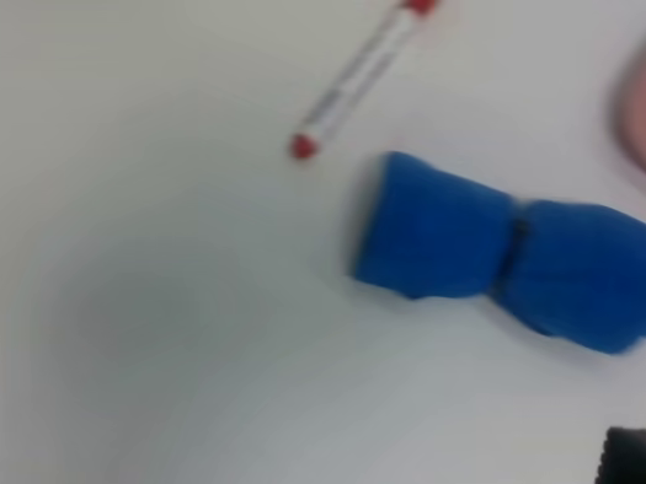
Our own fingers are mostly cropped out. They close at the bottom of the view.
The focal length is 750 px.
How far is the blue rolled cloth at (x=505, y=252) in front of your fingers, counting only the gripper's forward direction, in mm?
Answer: 245 millimeters
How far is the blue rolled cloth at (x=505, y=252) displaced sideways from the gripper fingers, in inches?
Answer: right: 4.5 inches
